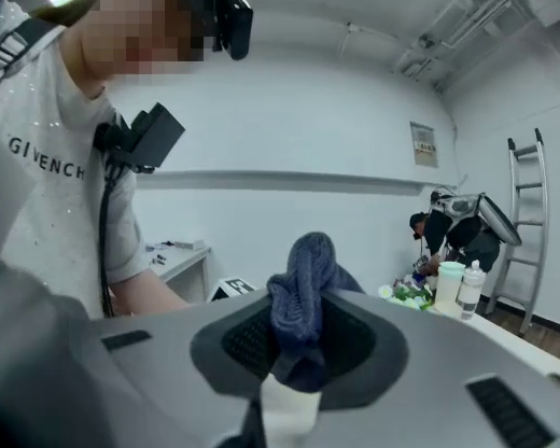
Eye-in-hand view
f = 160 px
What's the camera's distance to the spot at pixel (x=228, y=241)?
1.613 m
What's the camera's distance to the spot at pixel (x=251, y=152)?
1.438 m
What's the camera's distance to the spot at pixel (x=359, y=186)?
1.571 m
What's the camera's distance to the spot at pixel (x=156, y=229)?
1.602 m
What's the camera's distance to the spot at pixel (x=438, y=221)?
0.966 m
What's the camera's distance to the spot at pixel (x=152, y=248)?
1.369 m
